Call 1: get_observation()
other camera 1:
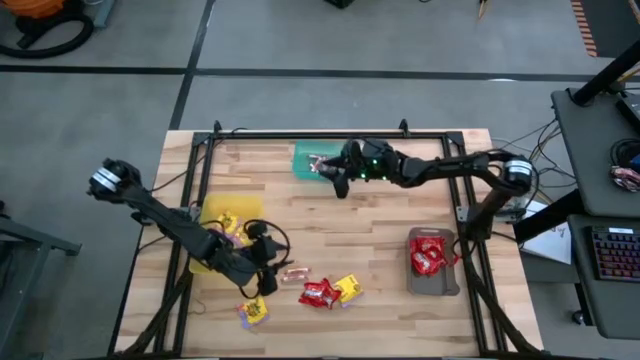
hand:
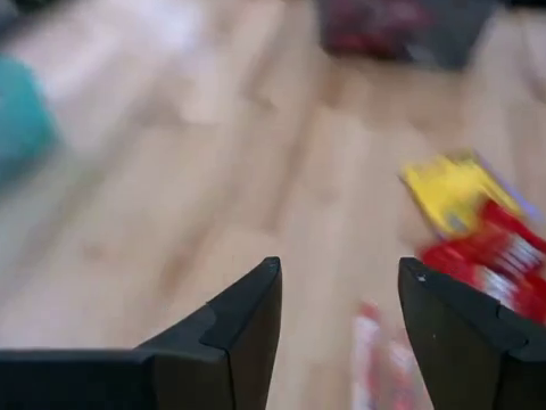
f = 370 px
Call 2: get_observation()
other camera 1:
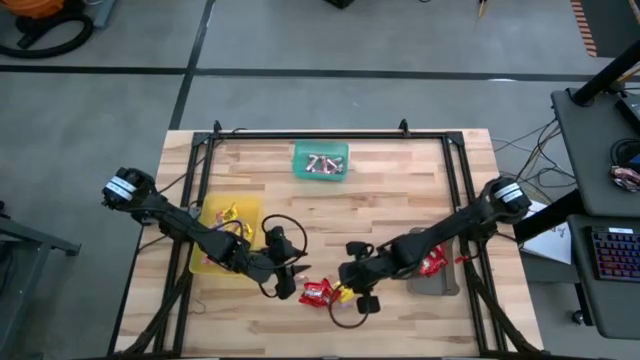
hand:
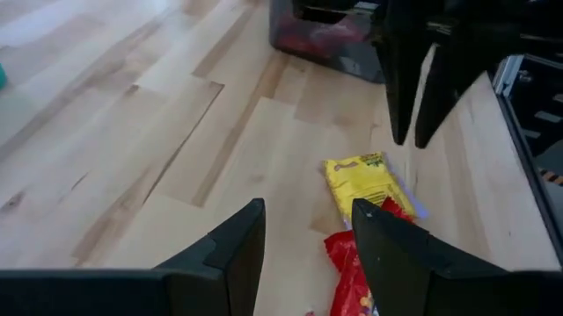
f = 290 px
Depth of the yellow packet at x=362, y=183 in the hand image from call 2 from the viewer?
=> 25.5 cm, roughly.
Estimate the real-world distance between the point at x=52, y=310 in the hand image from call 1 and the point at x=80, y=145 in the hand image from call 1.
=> Estimated: 16.6 cm.
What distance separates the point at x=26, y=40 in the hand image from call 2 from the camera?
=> 31.8 cm or so.
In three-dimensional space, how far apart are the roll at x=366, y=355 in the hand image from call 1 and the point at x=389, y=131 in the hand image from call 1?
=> My estimate is 20.9 cm.
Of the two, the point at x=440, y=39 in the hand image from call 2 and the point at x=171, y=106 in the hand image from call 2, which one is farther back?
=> Looks like the point at x=171, y=106 in the hand image from call 2.
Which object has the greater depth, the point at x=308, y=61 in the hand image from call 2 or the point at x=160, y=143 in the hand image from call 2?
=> That's the point at x=308, y=61 in the hand image from call 2.
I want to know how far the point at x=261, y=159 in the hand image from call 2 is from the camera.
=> Depth: 27.2 cm.
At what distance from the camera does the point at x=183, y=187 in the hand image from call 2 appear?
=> The point at x=183, y=187 in the hand image from call 2 sits about 23.9 cm away.
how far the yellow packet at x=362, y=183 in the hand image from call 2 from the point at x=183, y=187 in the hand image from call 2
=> My estimate is 15.6 cm.
